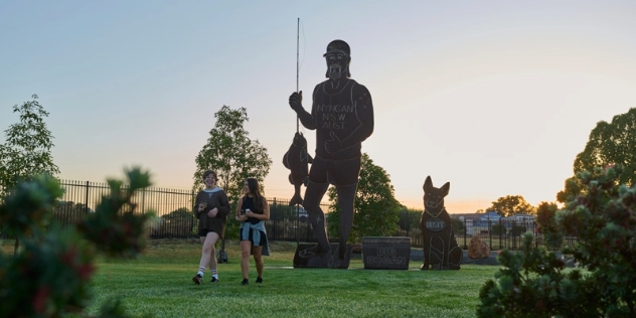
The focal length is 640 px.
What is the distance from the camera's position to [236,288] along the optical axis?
876cm

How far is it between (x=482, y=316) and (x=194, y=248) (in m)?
26.8

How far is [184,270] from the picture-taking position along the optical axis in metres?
15.9

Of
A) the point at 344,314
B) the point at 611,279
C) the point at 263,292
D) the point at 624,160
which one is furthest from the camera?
the point at 624,160

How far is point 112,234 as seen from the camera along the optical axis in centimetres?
120

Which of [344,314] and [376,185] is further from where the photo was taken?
[376,185]

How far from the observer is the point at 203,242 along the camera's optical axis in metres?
9.82

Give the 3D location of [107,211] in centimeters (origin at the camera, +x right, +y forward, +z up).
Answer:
(-40, 121, -10)

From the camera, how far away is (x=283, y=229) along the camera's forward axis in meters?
35.7

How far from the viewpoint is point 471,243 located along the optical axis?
27.1 meters

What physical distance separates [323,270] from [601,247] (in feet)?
41.9

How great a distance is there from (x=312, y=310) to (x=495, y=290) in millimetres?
3267

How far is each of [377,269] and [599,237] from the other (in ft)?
44.3

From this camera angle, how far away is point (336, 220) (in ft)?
92.9

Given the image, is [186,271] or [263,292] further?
[186,271]

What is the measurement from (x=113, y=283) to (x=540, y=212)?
25.4 feet

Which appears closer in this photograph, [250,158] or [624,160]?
[250,158]

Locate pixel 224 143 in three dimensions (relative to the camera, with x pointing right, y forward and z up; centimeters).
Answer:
(-386, 2659, 65)

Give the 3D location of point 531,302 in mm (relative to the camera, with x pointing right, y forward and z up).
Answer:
(1062, 3182, -712)

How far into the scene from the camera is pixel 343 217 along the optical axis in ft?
56.6

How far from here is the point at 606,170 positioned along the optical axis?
10.7 ft

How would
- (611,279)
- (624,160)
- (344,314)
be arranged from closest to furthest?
(611,279), (344,314), (624,160)

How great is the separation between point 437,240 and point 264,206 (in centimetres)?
796
